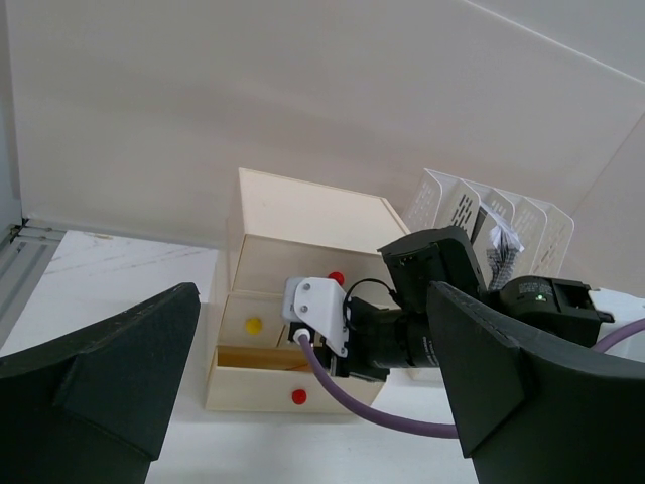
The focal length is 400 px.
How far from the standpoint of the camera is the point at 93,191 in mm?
689

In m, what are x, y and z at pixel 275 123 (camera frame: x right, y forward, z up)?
(-0.088, 0.697, 0.220)

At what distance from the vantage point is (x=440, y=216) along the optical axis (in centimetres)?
77.1

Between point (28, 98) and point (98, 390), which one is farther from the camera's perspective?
point (28, 98)

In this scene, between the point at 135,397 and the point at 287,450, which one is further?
the point at 287,450

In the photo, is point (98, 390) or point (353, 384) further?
point (353, 384)

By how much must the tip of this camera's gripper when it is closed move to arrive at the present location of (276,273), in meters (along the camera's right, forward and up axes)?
(-0.047, 0.283, -0.012)

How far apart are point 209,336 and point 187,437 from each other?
0.136 meters

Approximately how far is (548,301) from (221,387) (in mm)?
358

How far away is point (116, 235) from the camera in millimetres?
726

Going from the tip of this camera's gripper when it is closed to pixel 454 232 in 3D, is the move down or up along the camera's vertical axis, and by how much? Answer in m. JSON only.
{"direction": "up", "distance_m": 0.028}

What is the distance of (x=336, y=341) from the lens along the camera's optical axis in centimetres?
34.7

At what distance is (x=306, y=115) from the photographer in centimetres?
70.2

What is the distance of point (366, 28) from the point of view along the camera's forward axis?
64.5 cm

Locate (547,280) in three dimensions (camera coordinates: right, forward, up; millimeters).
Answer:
(185, 326, -28)

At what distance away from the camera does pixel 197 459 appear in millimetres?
430

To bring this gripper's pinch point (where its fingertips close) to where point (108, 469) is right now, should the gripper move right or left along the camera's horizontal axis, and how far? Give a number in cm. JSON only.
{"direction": "left", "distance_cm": 4.5}

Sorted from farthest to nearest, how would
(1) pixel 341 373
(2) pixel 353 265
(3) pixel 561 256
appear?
(3) pixel 561 256
(2) pixel 353 265
(1) pixel 341 373

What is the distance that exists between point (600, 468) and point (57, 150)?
0.779 meters

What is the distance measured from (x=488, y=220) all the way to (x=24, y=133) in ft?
2.511

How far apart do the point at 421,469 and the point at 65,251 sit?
2.058 feet

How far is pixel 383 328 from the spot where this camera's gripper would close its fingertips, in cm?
22.6

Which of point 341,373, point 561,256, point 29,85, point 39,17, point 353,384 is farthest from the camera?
point 561,256

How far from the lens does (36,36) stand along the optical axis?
1.823ft

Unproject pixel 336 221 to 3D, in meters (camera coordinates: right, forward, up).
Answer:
(0.013, 0.488, 0.033)

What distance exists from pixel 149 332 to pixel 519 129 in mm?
880

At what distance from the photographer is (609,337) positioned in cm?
27.5
